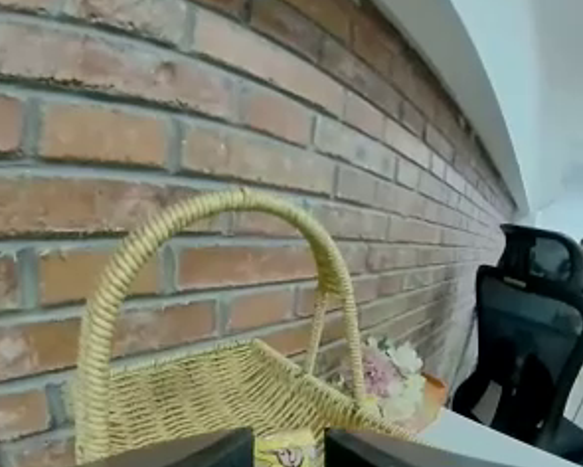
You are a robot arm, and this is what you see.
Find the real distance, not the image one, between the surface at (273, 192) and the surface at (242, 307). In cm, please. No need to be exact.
~14 centimetres.

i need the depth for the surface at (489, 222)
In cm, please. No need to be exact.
~138 centimetres.

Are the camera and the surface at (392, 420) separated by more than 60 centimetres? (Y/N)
N.

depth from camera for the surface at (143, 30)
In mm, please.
~229 millimetres.

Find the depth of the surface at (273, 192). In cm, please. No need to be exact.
~36 centimetres.

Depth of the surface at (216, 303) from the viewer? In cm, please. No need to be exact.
~32 centimetres.

